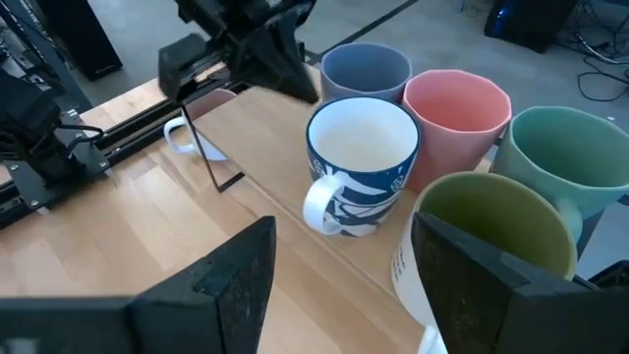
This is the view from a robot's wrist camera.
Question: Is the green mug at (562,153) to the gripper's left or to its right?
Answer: right

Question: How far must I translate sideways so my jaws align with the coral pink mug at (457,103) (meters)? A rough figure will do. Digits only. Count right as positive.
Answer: +0.12

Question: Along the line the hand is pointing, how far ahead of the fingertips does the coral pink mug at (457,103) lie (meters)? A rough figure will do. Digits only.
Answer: 0.20

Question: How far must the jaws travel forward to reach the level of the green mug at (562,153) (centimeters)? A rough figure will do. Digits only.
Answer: 15

